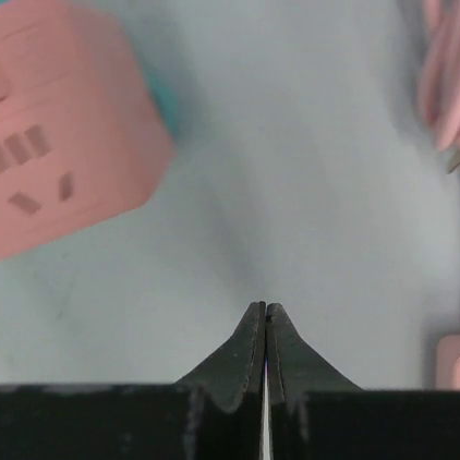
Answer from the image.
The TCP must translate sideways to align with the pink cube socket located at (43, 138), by 6.2 centimeters left.
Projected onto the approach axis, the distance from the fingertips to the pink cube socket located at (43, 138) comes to 2.1 centimeters.
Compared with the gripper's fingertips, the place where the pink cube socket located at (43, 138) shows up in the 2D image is higher.
